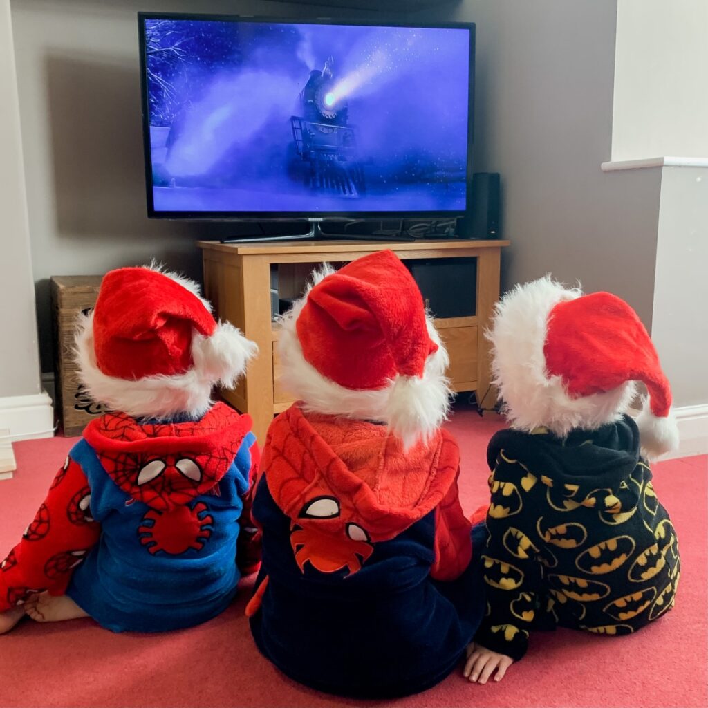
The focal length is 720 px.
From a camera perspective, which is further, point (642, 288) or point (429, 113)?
point (429, 113)

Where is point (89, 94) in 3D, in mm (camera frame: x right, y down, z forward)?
(-960, -943, 2619)

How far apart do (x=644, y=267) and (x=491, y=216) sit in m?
0.69

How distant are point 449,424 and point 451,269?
54cm

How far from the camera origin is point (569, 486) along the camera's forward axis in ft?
3.52

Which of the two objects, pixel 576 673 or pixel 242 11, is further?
pixel 242 11

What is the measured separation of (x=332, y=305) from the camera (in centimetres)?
92

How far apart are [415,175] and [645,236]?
0.87m

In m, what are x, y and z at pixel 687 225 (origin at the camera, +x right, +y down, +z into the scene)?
(0.93, -0.36, 2.00)

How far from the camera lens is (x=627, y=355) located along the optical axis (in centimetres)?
102

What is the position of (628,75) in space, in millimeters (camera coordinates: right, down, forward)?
(798, -808, 2096)

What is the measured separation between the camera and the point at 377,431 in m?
0.99

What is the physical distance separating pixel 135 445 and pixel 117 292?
236 millimetres

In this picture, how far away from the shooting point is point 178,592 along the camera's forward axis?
1.20 meters

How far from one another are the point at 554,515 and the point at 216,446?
0.53 metres

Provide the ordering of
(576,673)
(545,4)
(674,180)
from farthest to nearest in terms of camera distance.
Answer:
(545,4), (674,180), (576,673)

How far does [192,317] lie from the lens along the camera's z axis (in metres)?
1.10

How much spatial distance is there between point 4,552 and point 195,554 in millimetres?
550

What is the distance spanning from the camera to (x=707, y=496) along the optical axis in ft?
5.84

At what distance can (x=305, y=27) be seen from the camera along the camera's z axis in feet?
7.91

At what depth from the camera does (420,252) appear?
2424 mm

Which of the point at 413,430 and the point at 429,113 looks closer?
the point at 413,430

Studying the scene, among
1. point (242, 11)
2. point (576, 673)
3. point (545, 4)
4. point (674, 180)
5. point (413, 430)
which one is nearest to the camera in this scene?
point (413, 430)
